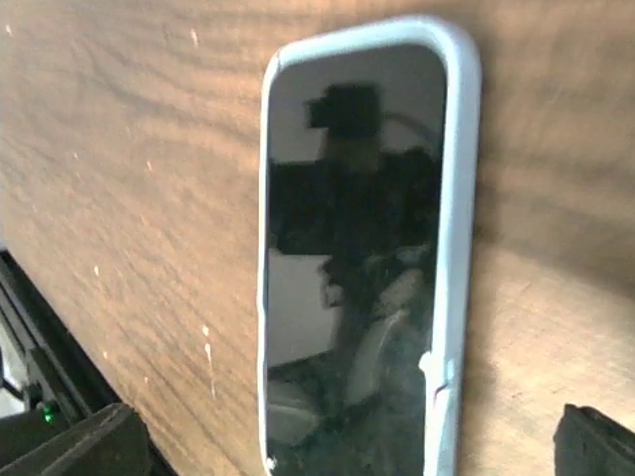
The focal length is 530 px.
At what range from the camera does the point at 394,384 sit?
0.14m

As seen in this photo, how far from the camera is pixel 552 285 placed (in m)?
0.12

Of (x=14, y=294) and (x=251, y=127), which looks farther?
(x=14, y=294)

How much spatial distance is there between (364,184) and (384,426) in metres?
0.07

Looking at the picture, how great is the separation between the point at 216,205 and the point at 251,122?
0.139 ft

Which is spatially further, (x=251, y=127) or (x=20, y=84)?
(x=20, y=84)

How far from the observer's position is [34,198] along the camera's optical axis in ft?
1.46

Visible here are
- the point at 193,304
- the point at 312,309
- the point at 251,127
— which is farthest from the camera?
the point at 193,304

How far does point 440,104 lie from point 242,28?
4.28 inches

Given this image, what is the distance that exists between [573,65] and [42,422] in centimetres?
41.5

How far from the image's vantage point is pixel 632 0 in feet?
0.33

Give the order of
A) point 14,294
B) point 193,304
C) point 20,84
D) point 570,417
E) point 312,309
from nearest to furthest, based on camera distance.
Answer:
point 570,417, point 312,309, point 193,304, point 20,84, point 14,294

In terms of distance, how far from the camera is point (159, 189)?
26.4cm

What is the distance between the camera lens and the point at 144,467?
0.10 m

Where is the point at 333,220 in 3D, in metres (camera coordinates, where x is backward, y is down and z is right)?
(-0.152, -0.005, 0.005)

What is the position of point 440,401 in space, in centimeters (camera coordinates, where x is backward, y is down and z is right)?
(-12.8, 4.1, 3.1)

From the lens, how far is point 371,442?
147 millimetres

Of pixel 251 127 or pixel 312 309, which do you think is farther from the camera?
pixel 251 127

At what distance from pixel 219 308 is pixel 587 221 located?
160mm

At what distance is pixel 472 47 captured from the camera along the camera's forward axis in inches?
4.79

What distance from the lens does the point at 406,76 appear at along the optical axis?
12.9cm

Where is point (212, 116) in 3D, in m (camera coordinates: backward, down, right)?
(-0.222, -0.050, -0.043)
